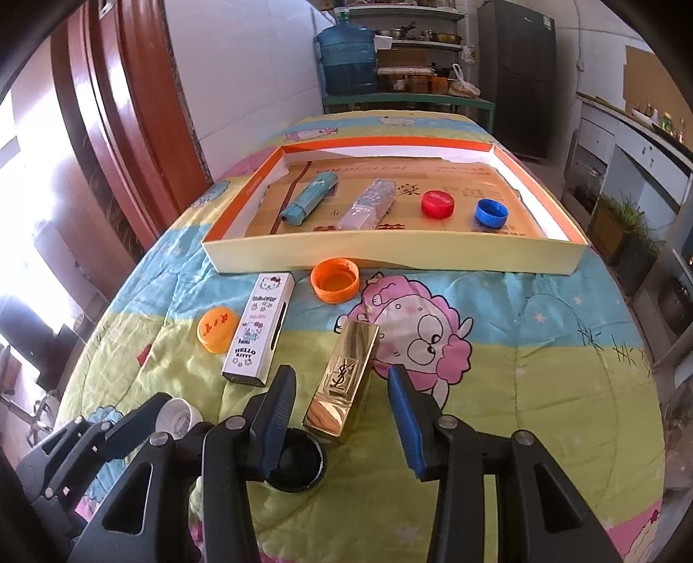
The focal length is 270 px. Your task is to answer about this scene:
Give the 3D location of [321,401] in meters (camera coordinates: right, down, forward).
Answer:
(-0.010, 0.044, 0.111)

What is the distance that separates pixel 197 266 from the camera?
0.692 ft

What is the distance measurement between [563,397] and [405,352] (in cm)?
10.1

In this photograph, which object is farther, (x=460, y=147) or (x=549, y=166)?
(x=549, y=166)

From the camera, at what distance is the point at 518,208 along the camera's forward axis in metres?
0.218

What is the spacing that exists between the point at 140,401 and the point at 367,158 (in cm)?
36.2

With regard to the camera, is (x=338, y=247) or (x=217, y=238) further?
(x=217, y=238)

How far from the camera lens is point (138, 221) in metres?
0.318

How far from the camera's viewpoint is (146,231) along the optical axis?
1.083 ft

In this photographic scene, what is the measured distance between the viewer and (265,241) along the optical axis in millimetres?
167

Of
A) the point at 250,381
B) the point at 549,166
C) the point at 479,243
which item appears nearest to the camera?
the point at 250,381

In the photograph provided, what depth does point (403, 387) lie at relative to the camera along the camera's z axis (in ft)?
0.326

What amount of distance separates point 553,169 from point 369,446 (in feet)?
8.377

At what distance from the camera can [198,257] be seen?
0.218 m

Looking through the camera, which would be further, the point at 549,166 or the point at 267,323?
the point at 549,166

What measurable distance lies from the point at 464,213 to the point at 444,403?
0.174 meters

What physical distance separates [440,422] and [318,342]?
0.088m

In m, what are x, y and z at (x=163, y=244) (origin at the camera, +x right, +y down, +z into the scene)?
(-0.210, -0.068, 0.250)

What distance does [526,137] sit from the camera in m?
1.517

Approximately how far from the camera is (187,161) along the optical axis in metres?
0.298

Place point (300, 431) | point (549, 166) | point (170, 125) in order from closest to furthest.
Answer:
1. point (300, 431)
2. point (170, 125)
3. point (549, 166)

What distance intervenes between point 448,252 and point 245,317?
0.135 m

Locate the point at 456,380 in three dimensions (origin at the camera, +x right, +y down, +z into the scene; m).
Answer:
(0.057, 0.040, 0.124)
